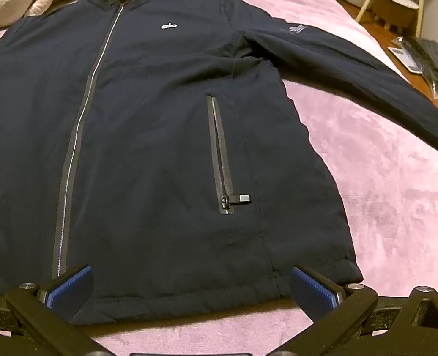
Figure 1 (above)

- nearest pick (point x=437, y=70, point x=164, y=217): Point x=164, y=217
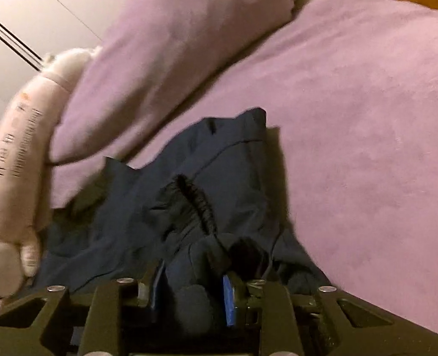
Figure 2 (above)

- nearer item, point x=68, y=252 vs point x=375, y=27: Point x=375, y=27
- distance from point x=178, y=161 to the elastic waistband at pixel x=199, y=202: 11.0 cm
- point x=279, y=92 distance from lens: 37.5 cm
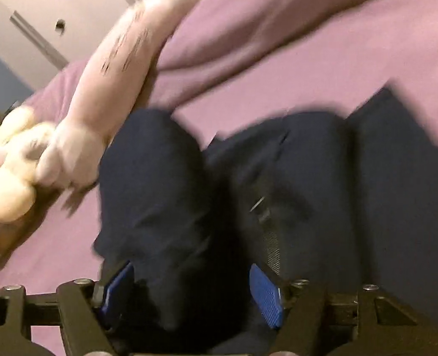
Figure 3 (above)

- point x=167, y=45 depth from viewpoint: 66.1 cm
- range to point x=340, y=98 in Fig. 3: 37.6 cm
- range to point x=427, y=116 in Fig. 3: 27.2 cm
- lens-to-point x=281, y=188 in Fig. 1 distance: 32.4 cm
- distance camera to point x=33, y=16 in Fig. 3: 188.7 cm
